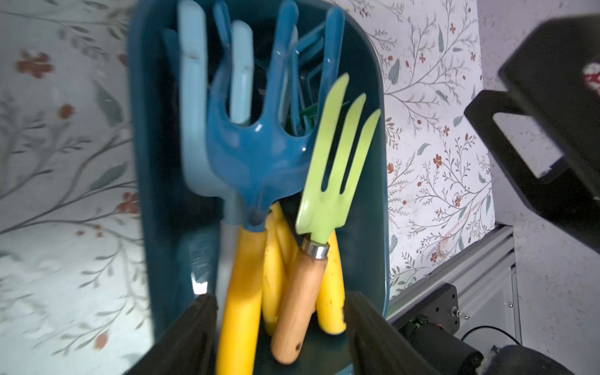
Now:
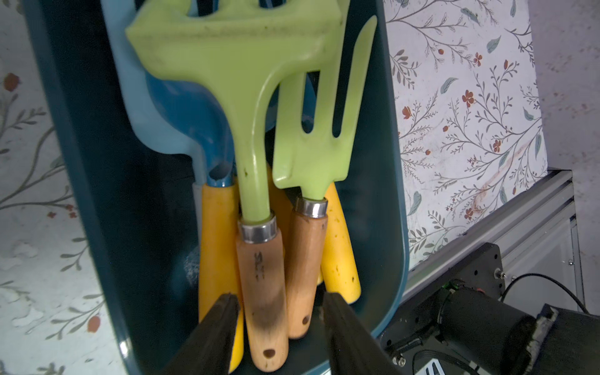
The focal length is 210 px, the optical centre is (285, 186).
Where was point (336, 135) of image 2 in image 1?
[341, 192]
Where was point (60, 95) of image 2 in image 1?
[146, 153]
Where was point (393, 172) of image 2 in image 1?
[381, 225]
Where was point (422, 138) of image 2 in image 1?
[401, 190]
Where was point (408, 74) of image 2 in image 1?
[393, 137]
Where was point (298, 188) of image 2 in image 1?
[309, 234]
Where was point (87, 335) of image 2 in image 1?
[92, 352]
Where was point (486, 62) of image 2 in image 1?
[452, 133]
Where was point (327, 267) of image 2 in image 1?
[322, 300]
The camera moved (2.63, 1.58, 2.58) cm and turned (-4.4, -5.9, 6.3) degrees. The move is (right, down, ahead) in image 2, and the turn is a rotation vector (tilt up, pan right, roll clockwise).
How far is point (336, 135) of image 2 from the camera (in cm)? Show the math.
Same point in image 1: (341, 192)
Lens distortion: small
Corrected for the turn = (341, 192) rotated by (4.4, 5.9, -6.3) degrees = (364, 168)
Disparity in y = 168 - 135 = 33 px
Pixels from centre = 168 - 186 = -18 px
Depth = (focal length · move down - pixels from centre · move ahead) / disparity = (210 · 1.58 - (-18) · 2.58) / 33 = (331.8 - (-46.44)) / 33 = 378.24 / 33 = 11.5 cm
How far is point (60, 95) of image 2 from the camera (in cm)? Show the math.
Same point in image 1: (146, 153)
Lens distortion: small
Corrected for the turn = (146, 153) rotated by (4.4, 5.9, -6.3) degrees = (170, 152)
Disparity in x = 170 - 60 = 110 px
Pixels from centre = 170 - 285 = -115 px
Depth = (focal length · move right - pixels from centre · move ahead) / disparity = (210 · 2.63 - (-115) · 2.58) / 110 = (552.3 - (-296.7)) / 110 = 849 / 110 = 7.7 cm
